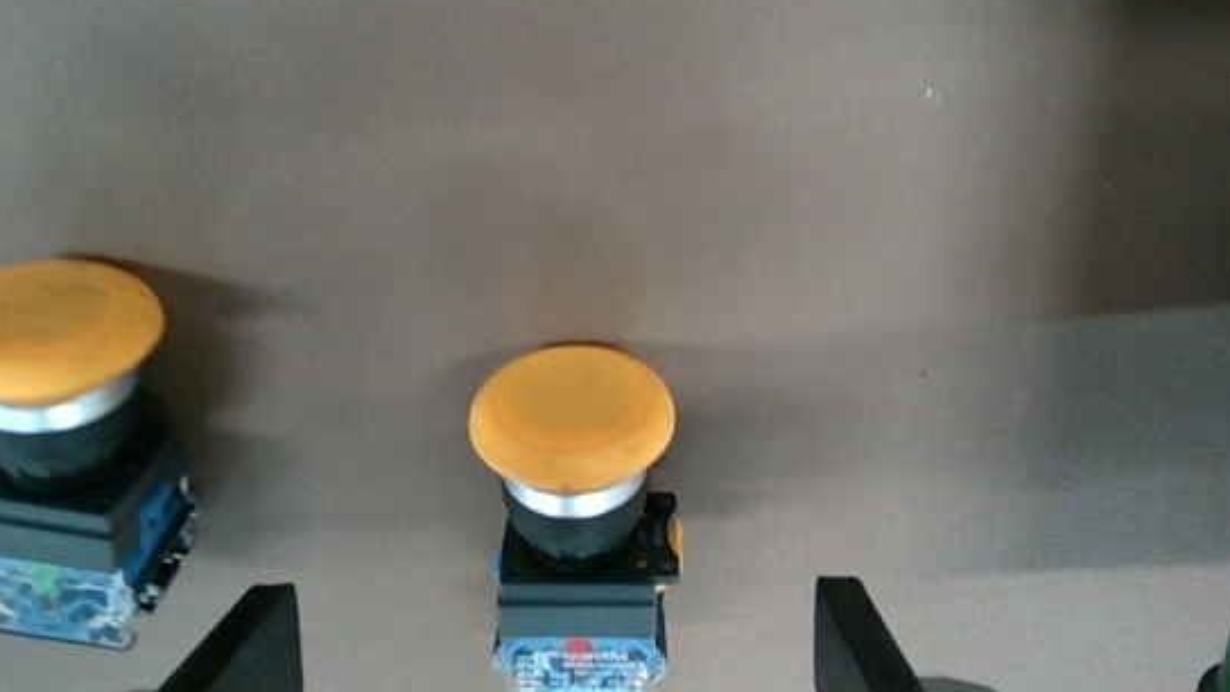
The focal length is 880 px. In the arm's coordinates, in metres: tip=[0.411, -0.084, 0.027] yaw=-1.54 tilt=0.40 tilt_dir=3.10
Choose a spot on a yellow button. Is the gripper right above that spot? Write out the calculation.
Yellow button: pixel (39, 333)
Spot straight below the gripper: (566, 563)
Offset right in the picture ~ -0.091 m
Offset up in the picture ~ 0.051 m
Picture right, in the arm's axes = (cos(yaw), sin(yaw)) = (cos(-1.54), sin(-1.54)) = (0.031, -1.000)
Picture up, in the arm's axes = (-sin(yaw), cos(yaw)) = (1.000, 0.031)
Move = offset right * picture right + offset up * picture up = -0.091 * (0.031, -1.000) + 0.051 * (1.000, 0.031) = (0.048, 0.093) m
New position = tip + move = (0.411, -0.084) + (0.048, 0.093) = (0.459, 0.009) m
Distance to move = sqrt(0.048**2 + 0.093**2) = 0.105 m
Lined up (within 0.02 m)? 0.105 >= 0.02, so no
